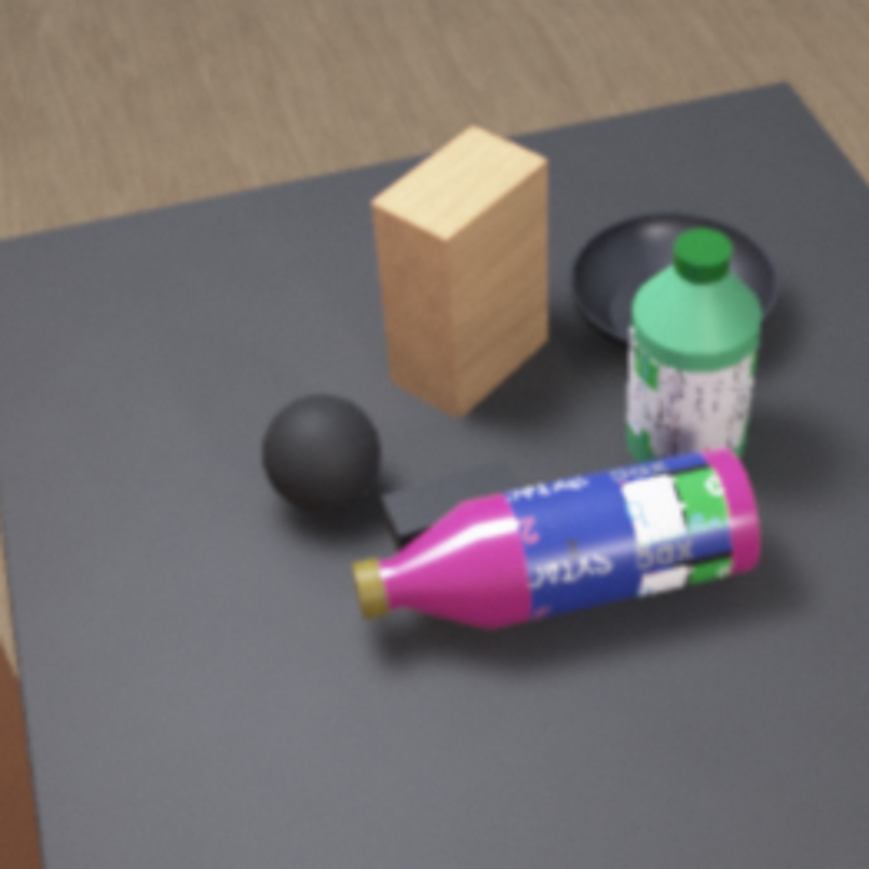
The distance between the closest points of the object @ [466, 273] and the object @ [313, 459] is 57 millimeters.
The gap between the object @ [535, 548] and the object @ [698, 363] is 19 millimeters.
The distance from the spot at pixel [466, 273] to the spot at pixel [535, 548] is 172 millimeters.
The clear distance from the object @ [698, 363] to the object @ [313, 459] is 145 millimeters.
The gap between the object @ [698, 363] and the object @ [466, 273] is 81 millimeters.
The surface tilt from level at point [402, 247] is 90 degrees.
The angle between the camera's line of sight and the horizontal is 46 degrees.
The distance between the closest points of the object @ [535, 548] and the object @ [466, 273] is 104 millimeters.
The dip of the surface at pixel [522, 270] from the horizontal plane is 90 degrees.
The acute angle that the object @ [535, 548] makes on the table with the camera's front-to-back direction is 80 degrees.
